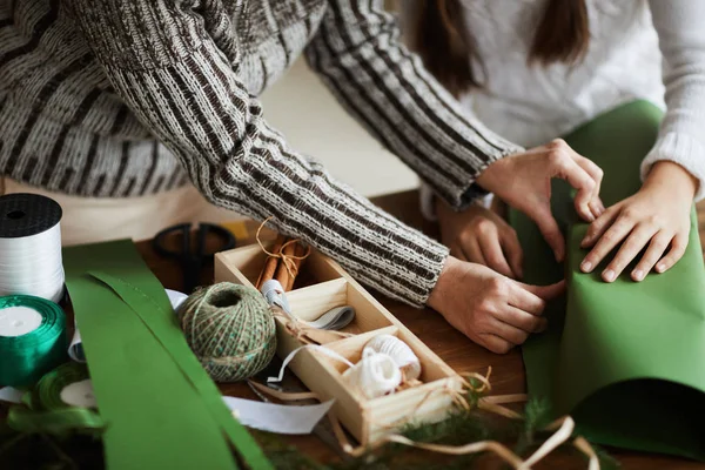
Question: Compute the depth of the rolled green paper in camera coordinates. In m, please. Tell me briefly.
Answer: Maybe 1.22 m.

Question: Please report the distance between the lens and the ball of green twine at (x=229, y=330). In m, please. Tell me briefly.
Answer: I'd estimate 1.18 m.

Question: how far is the ball of green twine at (x=229, y=330) from the scissors at (x=188, y=254) in real life
In m, please. Tell me briefly.
Answer: About 0.29 m apart.

